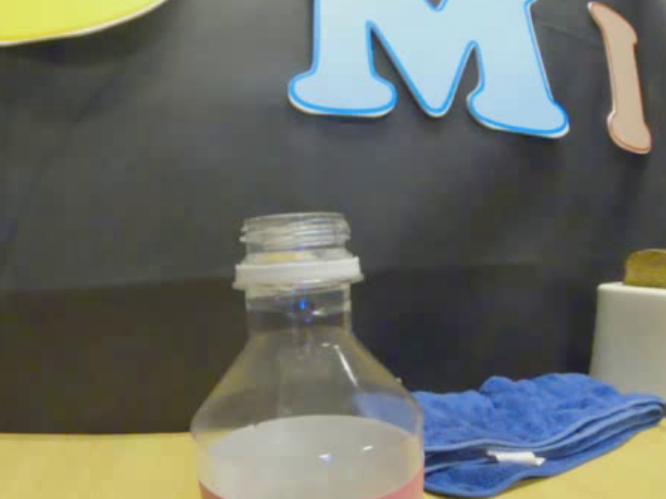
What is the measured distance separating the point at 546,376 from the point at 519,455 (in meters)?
0.242

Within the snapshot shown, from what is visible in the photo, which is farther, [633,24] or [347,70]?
[633,24]

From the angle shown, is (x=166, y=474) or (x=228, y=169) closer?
(x=166, y=474)

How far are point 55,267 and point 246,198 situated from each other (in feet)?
0.706

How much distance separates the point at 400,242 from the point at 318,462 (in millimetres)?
453

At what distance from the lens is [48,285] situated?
424 mm

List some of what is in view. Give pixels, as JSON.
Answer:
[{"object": "water bottle", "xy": [312, 480]}]

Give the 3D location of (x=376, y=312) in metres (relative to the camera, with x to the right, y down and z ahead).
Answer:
(0.048, 0.078, 0.522)

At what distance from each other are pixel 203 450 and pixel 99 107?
1.539ft

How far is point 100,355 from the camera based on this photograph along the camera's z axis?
0.437 meters

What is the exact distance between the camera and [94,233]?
0.441 meters

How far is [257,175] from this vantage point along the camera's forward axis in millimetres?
492

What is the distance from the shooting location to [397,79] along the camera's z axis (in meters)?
0.545

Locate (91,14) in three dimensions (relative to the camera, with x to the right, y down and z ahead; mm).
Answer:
(-273, -327, 446)

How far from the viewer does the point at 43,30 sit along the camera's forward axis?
0.429 metres

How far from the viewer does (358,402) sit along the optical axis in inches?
3.92

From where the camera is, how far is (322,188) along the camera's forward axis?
0.511 meters

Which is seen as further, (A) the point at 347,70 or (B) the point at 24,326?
(A) the point at 347,70
